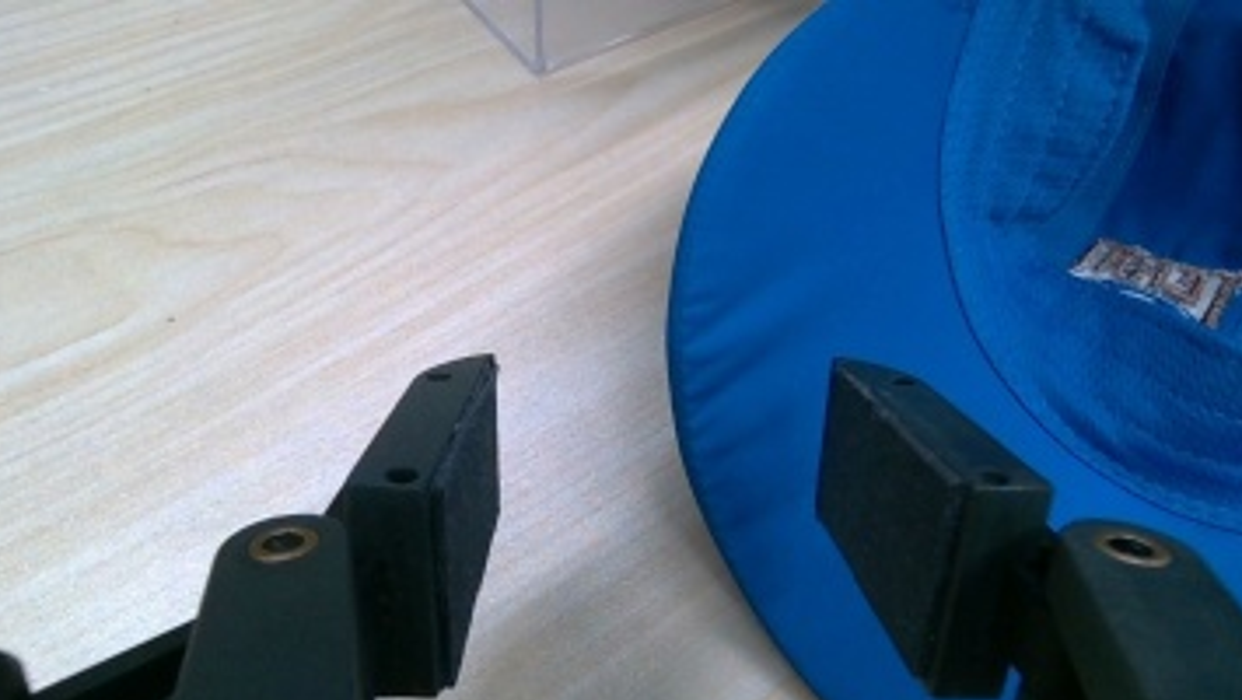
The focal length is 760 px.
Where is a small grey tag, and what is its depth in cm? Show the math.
Position in the image: (1198, 288)
Edges: (1080, 263), (1230, 300)
Apparent span = sqrt((1230 - 1080)**2 + (300 - 263)**2) = 154 px
Physical span ~ 3.0 cm
Depth = focal length * physical span / apparent span = 760 * 3.0 / 154 = 14.8 cm
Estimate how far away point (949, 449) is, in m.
0.08
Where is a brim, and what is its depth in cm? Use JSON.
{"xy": [809, 267], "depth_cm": 11.8}
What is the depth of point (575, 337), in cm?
15.1
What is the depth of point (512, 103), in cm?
18.5
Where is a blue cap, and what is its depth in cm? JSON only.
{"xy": [1023, 204], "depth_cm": 15.0}
